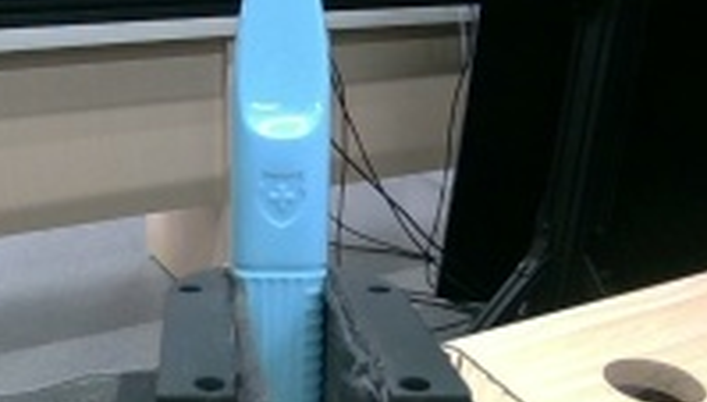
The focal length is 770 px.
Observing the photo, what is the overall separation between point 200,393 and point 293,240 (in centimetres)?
2.9

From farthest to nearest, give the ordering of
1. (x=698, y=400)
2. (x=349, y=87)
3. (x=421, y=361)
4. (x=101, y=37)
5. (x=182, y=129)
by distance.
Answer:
(x=349, y=87), (x=182, y=129), (x=101, y=37), (x=698, y=400), (x=421, y=361)

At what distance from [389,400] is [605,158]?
1.501 metres

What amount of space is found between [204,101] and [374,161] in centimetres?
47.9

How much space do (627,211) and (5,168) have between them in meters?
1.150

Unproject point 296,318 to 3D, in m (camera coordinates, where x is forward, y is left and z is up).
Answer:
(0.099, 0.007, -0.015)

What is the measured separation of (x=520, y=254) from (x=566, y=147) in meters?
0.242

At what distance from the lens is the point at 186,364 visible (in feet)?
0.257

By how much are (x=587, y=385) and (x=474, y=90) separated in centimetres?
112.9

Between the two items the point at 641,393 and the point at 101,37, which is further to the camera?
the point at 101,37

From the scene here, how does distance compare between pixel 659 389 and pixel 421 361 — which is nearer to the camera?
pixel 421 361

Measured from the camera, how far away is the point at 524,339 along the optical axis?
487 millimetres

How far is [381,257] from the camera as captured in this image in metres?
2.066

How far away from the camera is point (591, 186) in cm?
151.5

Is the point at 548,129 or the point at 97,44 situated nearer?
the point at 97,44

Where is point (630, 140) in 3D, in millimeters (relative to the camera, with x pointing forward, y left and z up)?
(1503, -483, 102)

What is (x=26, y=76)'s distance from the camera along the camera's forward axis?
1338 millimetres

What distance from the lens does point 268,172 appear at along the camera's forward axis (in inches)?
3.77

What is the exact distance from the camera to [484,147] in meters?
1.564

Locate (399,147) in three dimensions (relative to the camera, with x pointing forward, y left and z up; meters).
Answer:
(1.891, -0.099, 0.122)

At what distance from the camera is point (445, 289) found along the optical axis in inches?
65.96

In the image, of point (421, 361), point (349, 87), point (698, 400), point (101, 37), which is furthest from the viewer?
point (349, 87)

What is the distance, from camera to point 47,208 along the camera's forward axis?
143.6cm
